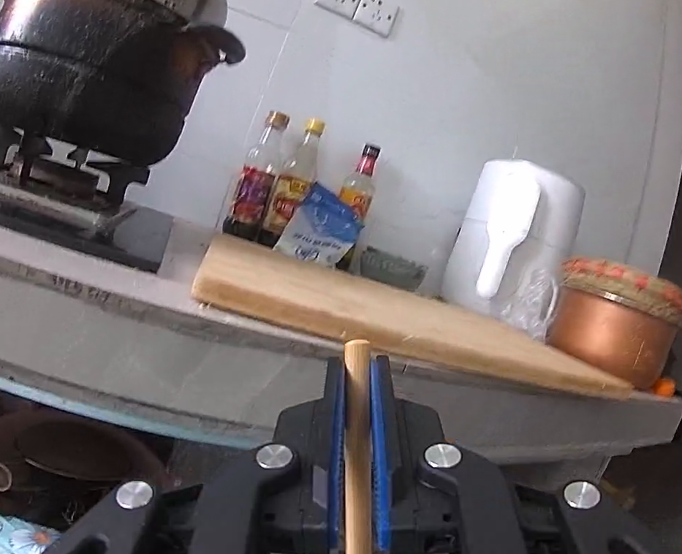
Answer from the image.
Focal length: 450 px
Measured from the camera, the spot at pixel (432, 330) is 382 millimeters away.
The picture puts the spot at pixel (632, 86) at a depth of 1146 millimeters.
Between the spot at pixel (169, 479) and the spot at pixel (465, 193), the distance is 833 millimeters.
The depth of the spot at pixel (680, 403) is 552 millimeters.
Between the spot at pixel (465, 193) and the spot at pixel (169, 479), the one closer to the camera is the spot at pixel (169, 479).
The distance separating the spot at pixel (680, 403) and the spot at pixel (432, 330) is roughly 523 millimeters.
